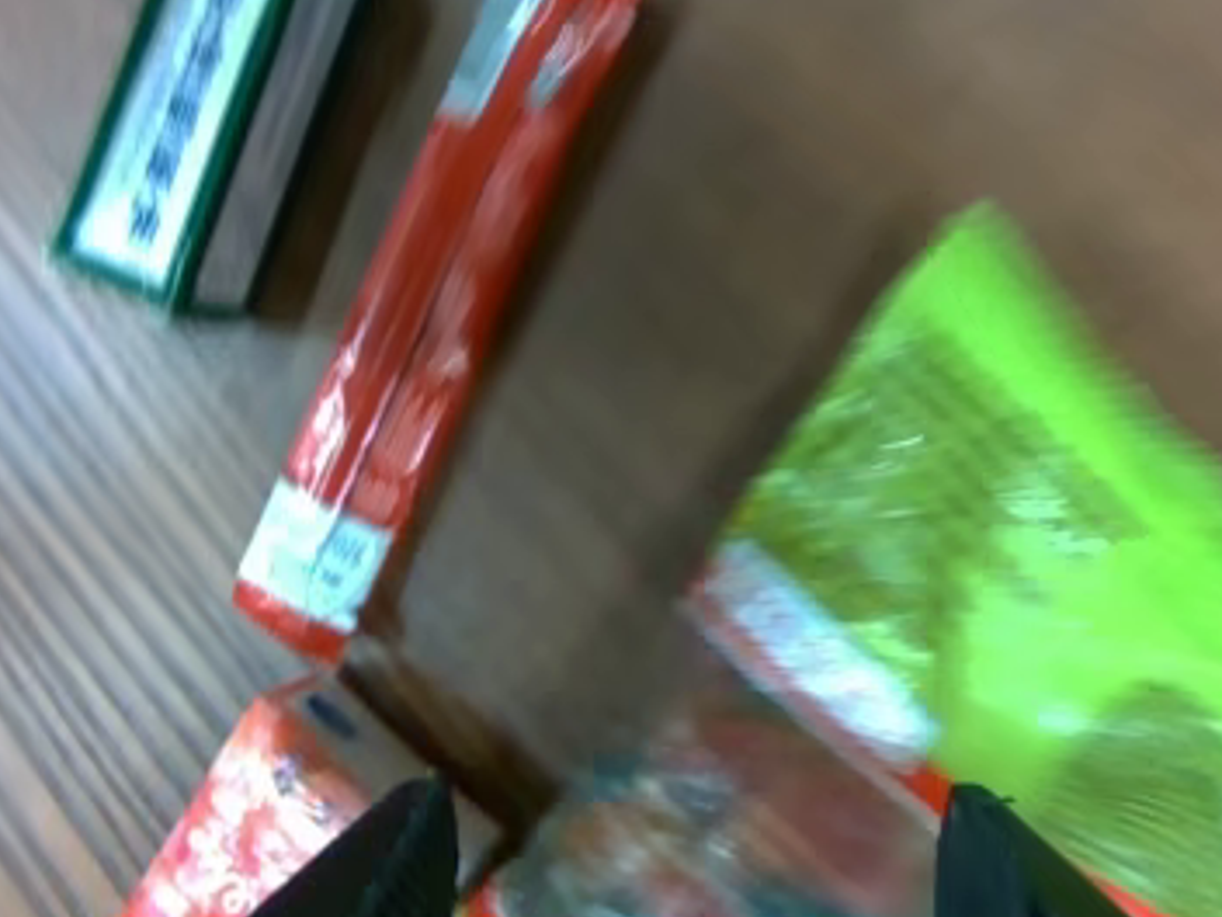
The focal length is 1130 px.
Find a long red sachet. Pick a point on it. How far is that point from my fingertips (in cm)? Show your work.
Where the fingertips would meet: at (691, 838), depth ~ 9.5 cm
Long red sachet: at (560, 5), depth ~ 21.7 cm
Ahead = object depth - fingertip depth = 21.7 - 9.5 = 12.2 cm
Right of the fingertips ~ -2.6 cm
Down from the fingertips ~ -11.6 cm
Distance = sqrt(ahead**2 + right**2 + down**2) = sqrt(12.2**2 + (-2.6)**2 + (-11.6)**2) = 17.0 cm
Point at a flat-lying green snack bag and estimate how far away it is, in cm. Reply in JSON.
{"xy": [1008, 585], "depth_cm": 19.0}
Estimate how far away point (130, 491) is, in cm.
25.0
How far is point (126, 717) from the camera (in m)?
0.250
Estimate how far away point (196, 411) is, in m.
0.246
